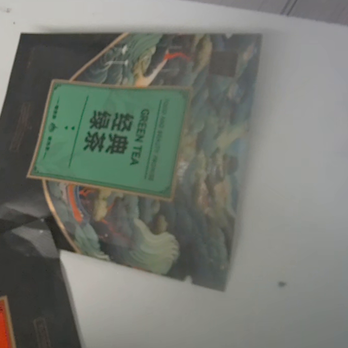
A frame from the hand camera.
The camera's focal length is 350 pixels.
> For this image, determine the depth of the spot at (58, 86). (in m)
Approximately 0.135 m.
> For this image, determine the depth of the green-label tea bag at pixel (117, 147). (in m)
Approximately 0.123 m.
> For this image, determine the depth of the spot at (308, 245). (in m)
Approximately 0.119 m.
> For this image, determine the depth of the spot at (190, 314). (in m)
Approximately 0.107 m.
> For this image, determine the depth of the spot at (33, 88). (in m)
Approximately 0.135 m.
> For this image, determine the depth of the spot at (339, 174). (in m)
Approximately 0.129 m.
